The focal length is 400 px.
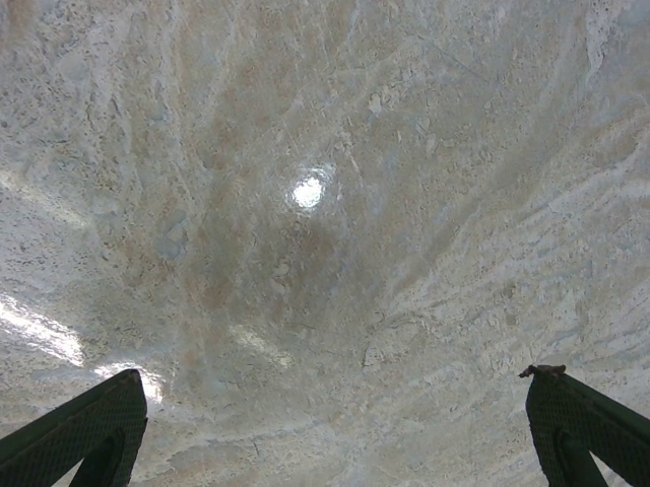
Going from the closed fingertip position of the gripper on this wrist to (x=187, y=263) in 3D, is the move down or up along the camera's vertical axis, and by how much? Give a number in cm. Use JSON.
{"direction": "up", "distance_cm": 2.9}

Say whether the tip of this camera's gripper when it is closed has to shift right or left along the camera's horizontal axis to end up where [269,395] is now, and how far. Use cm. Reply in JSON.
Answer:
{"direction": "left", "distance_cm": 2.2}

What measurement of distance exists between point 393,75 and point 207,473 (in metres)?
0.145

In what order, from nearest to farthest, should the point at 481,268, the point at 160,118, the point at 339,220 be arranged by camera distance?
the point at 160,118 < the point at 339,220 < the point at 481,268

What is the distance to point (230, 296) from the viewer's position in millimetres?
124

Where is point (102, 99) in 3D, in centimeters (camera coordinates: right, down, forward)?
(-5.8, -3.7, 10.1)

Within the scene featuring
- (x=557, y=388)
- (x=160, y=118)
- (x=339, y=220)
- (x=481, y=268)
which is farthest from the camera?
(x=481, y=268)

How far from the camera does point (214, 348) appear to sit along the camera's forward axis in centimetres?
12.6

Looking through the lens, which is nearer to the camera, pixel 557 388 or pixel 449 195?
pixel 557 388

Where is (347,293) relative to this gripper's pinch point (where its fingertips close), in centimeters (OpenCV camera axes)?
(0.4, -1.8, 4.1)

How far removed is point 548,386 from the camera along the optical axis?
0.085m

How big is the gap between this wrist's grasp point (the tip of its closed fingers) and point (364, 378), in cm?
5.5

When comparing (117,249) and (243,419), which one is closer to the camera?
(117,249)

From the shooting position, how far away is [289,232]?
125 millimetres

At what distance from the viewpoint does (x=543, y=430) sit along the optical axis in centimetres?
8.7

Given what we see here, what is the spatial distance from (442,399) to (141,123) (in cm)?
14.6

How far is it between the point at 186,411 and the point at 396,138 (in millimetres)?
111

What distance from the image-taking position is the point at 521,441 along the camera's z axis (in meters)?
0.182

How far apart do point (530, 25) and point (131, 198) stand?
140 mm

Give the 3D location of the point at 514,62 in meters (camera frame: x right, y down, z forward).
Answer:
(0.063, -0.063, 0.136)

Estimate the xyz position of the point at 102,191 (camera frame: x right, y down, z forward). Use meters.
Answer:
(-0.061, -0.014, 0.106)

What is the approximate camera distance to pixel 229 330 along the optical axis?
12.6 cm

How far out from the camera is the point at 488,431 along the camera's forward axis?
173mm

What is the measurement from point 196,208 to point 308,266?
0.039 m

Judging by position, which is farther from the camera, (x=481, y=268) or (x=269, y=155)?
(x=481, y=268)

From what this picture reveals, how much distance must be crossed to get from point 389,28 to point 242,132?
0.180ft

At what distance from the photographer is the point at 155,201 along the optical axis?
11.1 centimetres
